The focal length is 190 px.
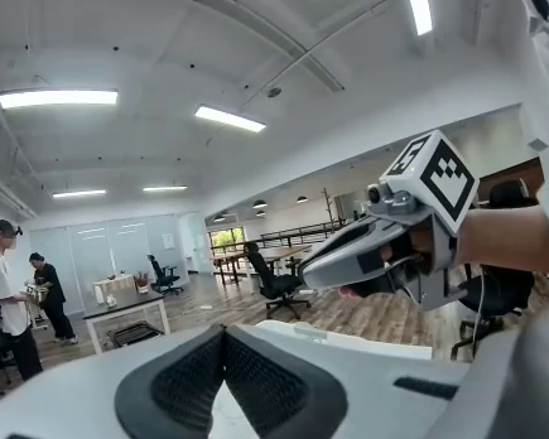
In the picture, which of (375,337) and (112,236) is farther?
(112,236)

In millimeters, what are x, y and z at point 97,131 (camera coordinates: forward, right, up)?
(2385, -3087, 1737)

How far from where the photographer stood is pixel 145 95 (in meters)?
2.23

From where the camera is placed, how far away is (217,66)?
7.475 ft

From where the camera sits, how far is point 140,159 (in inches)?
154.94

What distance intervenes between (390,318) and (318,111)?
360.1cm

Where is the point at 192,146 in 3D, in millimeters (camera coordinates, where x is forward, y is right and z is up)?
(4293, -1952, 1854)

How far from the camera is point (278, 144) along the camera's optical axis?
4.27m

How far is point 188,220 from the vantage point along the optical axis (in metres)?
5.62

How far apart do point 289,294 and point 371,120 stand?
317.5 centimetres

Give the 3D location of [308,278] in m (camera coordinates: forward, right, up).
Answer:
(0.183, 0.034, -0.056)

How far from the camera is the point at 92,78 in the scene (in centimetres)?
145.7

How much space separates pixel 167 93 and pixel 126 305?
3080 mm

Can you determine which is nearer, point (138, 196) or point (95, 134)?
point (95, 134)

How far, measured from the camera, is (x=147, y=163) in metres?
4.23

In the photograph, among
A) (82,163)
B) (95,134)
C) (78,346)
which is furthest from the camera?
(82,163)

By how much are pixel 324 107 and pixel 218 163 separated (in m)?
3.31

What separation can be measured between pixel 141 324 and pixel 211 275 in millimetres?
3298

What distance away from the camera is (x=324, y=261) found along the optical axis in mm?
178

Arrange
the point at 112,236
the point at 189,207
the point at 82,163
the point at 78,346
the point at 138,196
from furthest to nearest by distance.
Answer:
the point at 189,207
the point at 138,196
the point at 112,236
the point at 82,163
the point at 78,346

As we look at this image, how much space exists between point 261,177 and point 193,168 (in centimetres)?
242.2

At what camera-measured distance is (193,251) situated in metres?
5.52
